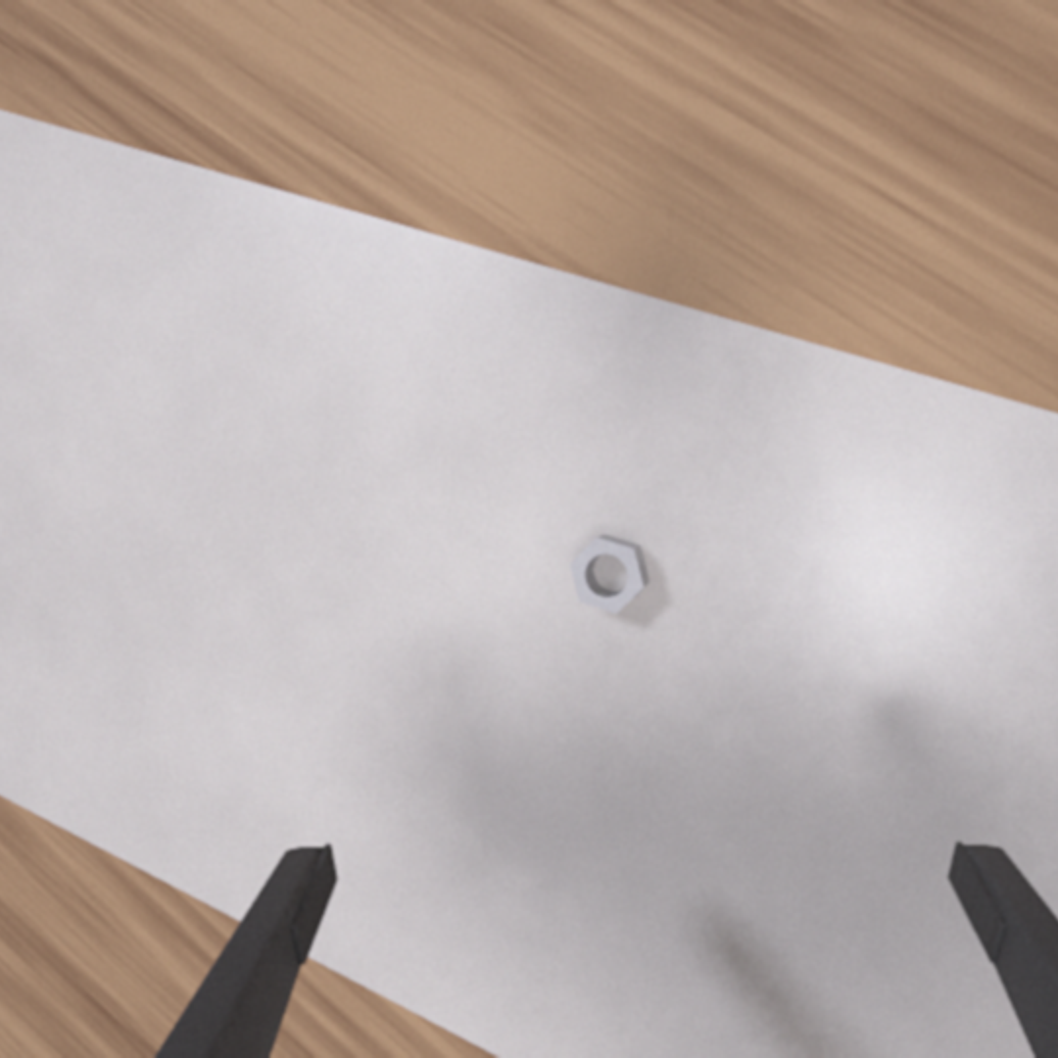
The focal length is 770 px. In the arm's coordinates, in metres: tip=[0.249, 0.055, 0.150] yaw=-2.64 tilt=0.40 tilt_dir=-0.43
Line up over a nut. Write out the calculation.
Nut: pixel (588, 577)
Where the gripper would land: (699, 713)
Gap right in the image ≈ -0.026 m
Gap up in the image ≈ 0.034 m
Image right, in the arm's axes = (cos(yaw), sin(yaw)) = (cos(-2.64), sin(-2.64)) = (-0.877, -0.481)
Image up, in the arm's axes = (-sin(yaw), cos(yaw)) = (0.481, -0.877)
Move = gap right × image right + gap up × image up = -0.026 × (-0.877, -0.481) + 0.034 × (0.481, -0.877) = (0.039, -0.017) m
New position = tip + move = (0.249, 0.055) + (0.039, -0.017) = (0.288, 0.038) m
Distance to move = √(0.039² + (-0.017)²) = 0.043 m
Lined up to begin with (within 0.02 m)? 0.043 ≥ 0.02, so no
